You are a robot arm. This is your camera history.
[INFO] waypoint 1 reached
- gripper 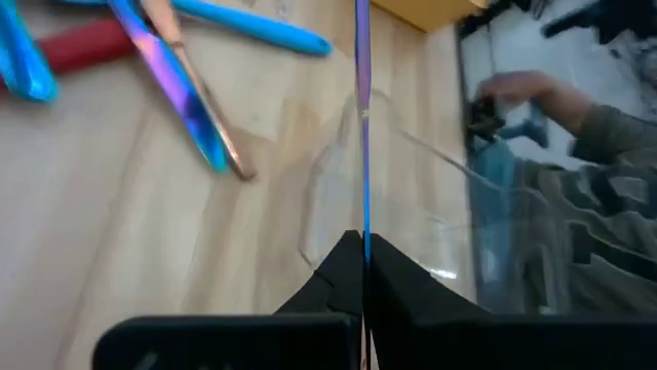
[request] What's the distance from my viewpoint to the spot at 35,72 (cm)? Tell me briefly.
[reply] Close to 22.7 cm.
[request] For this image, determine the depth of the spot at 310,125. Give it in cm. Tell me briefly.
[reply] 38.3 cm from the camera.
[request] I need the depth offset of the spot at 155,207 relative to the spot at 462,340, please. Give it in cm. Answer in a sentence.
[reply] My estimate is 22.3 cm.
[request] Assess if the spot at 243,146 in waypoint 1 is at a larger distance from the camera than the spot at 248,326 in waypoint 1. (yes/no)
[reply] yes
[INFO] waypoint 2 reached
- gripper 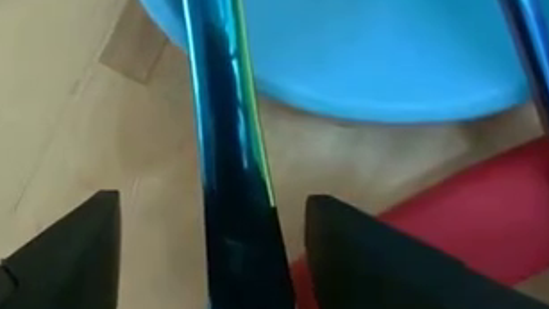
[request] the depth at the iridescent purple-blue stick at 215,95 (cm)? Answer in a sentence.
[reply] That's 10.8 cm.
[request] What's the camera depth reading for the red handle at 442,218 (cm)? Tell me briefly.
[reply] 12.0 cm, roughly.
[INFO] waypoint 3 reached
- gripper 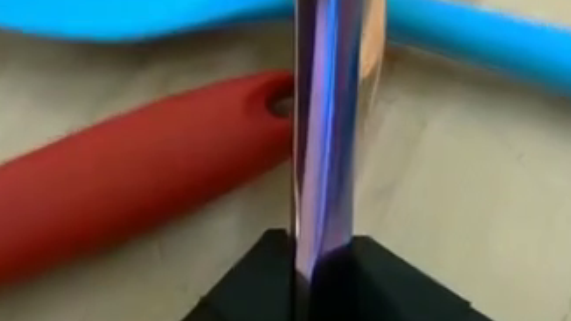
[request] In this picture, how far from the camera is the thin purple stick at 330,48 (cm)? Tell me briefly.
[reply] Roughly 10.6 cm from the viewpoint.
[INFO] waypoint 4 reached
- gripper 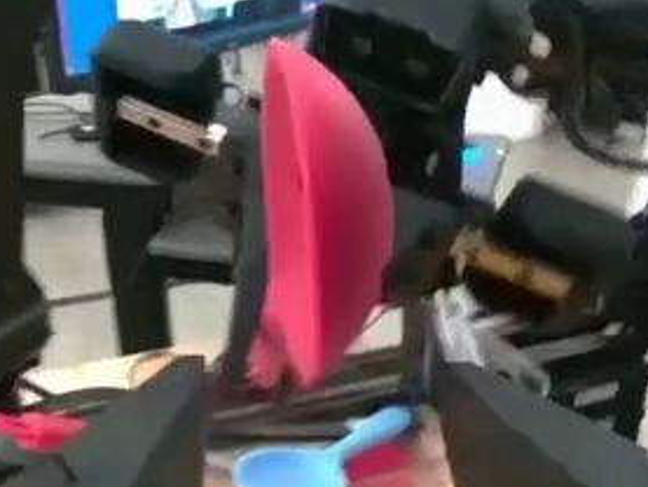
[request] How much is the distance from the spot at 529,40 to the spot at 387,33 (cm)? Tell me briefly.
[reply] About 6.4 cm, straight-line.
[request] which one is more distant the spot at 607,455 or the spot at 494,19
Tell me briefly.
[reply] The spot at 494,19, I'd say.
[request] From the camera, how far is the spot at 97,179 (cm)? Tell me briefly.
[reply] Depth: 84.0 cm.
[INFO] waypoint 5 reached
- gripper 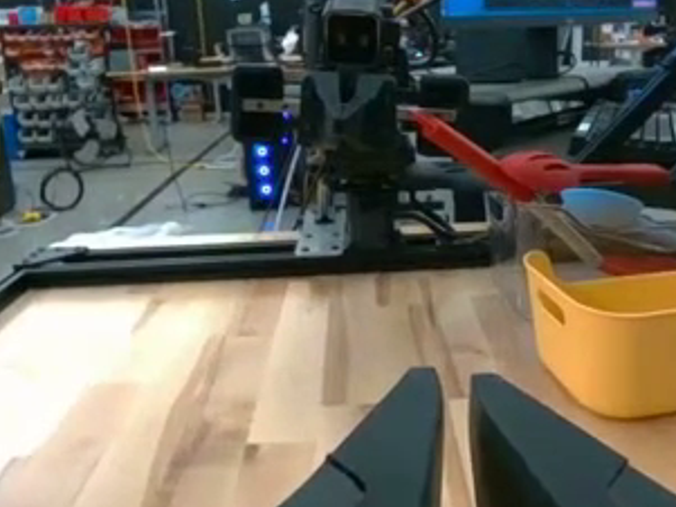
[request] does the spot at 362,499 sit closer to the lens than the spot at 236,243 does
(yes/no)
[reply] yes
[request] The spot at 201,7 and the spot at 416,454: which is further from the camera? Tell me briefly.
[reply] Looks like the spot at 201,7.
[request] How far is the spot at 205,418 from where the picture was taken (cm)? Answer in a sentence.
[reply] It's about 50.2 cm away.
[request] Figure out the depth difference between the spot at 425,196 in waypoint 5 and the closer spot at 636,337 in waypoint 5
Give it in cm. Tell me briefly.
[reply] 42.5 cm, approximately.
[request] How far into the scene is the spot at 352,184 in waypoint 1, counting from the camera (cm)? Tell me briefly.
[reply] Close to 38.8 cm.
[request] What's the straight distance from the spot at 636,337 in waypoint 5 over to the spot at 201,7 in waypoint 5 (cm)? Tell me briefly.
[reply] Just about 442.9 cm.
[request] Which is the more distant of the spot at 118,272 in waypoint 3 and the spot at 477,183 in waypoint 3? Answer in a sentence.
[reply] The spot at 477,183 in waypoint 3 is farther.
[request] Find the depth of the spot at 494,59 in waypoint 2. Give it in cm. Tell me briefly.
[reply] 12.1 cm.
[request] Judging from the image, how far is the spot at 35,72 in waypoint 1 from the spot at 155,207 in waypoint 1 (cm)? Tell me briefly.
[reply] Approximately 12.0 cm.
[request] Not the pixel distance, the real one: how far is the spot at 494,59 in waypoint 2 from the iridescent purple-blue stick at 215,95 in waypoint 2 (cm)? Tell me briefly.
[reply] Around 5.5 cm.
